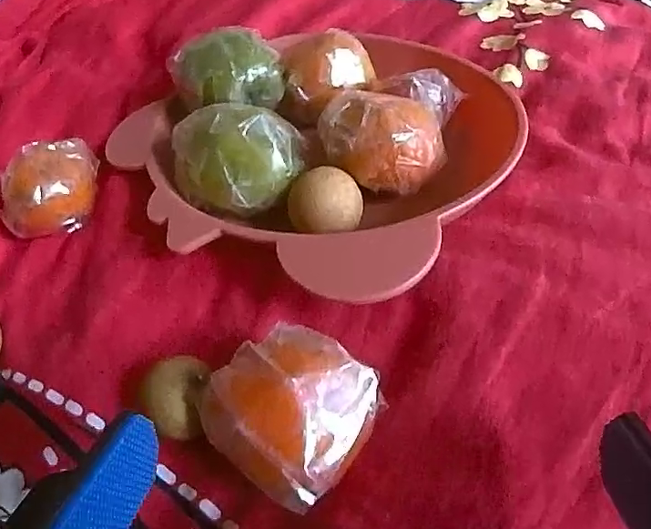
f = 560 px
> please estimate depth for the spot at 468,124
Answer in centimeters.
~21.0 centimeters
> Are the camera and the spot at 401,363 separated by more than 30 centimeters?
no
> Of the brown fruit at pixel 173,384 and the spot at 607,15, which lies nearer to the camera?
the brown fruit at pixel 173,384
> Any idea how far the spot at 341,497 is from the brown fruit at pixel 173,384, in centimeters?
~5.2 centimeters
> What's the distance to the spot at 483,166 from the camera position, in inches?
~7.3 inches
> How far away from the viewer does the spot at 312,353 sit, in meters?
~0.130 meters
